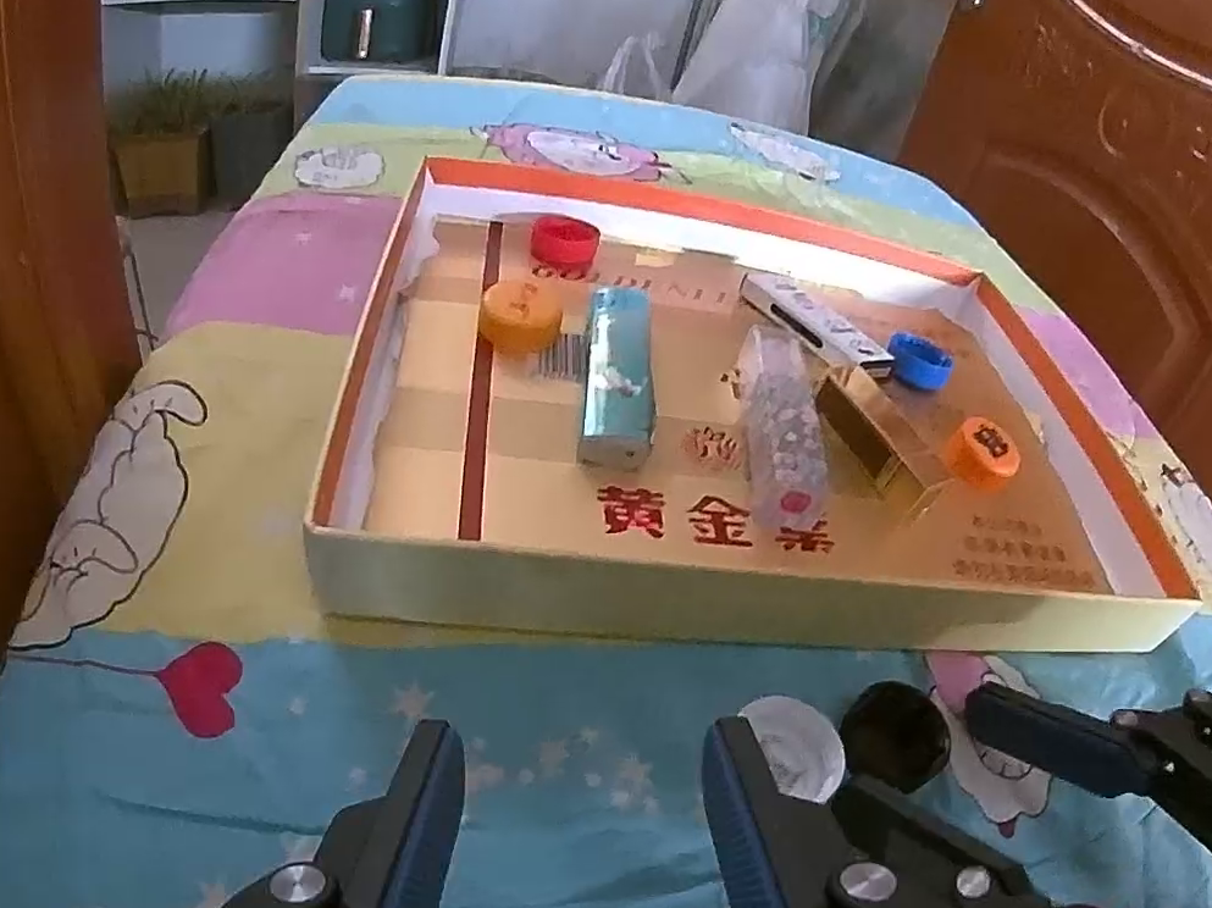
The true width of the orange cap at column 518, row 311 is 2.9 centimeters.
The distance between the lens and the blue cap at column 924, row 366 is 28.9 centimeters.
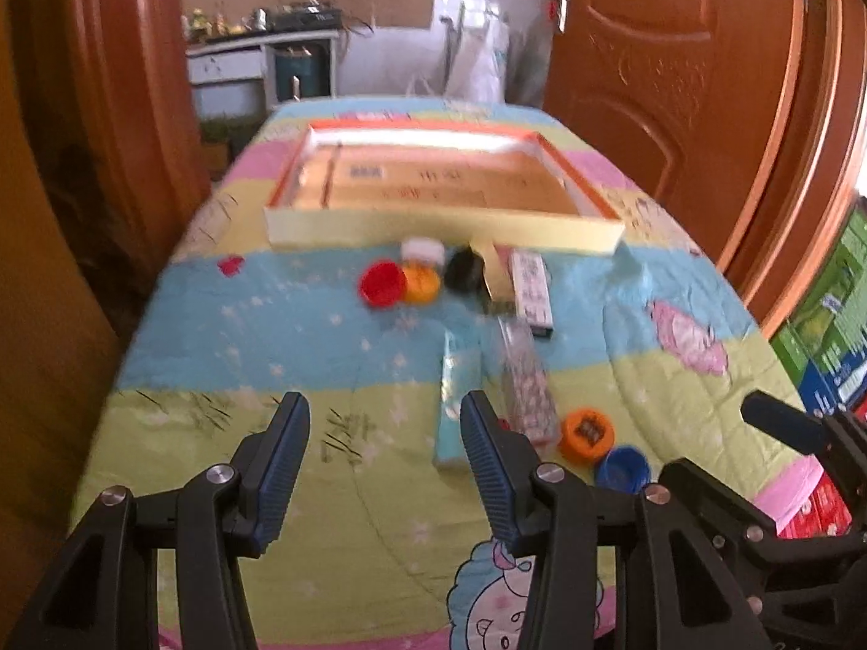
The true width of the red cap at column 381, row 282 is 3.2 centimeters.
The distance between the lens and the white cap at column 419, row 249 is 25.2 centimeters.
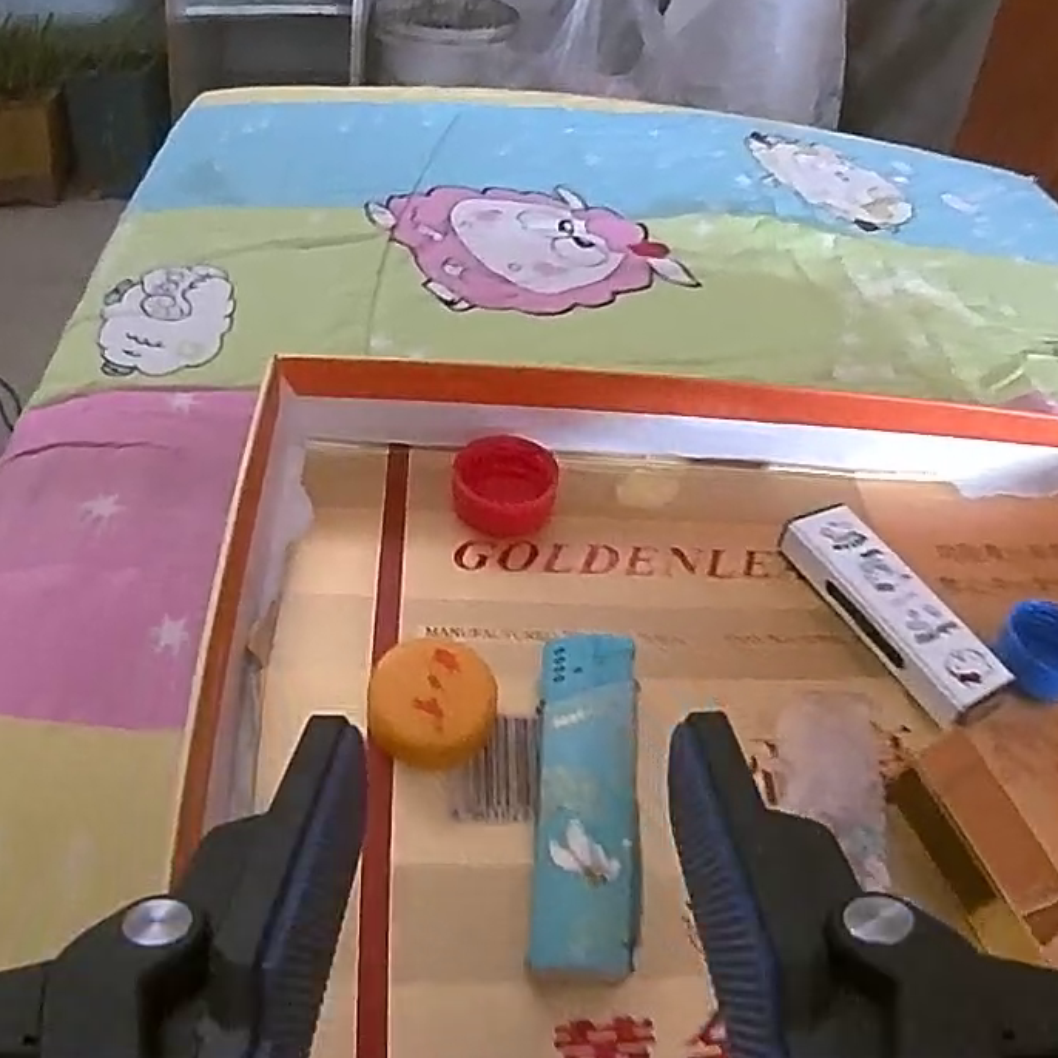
The distance between the lens and the orange cap at column 435, row 694 is 20.9 centimeters.
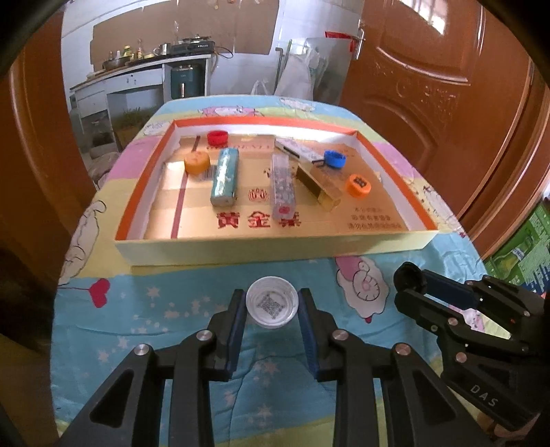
The distance between the lens and the blue cap at column 335, row 159 is 24.5 centimeters.
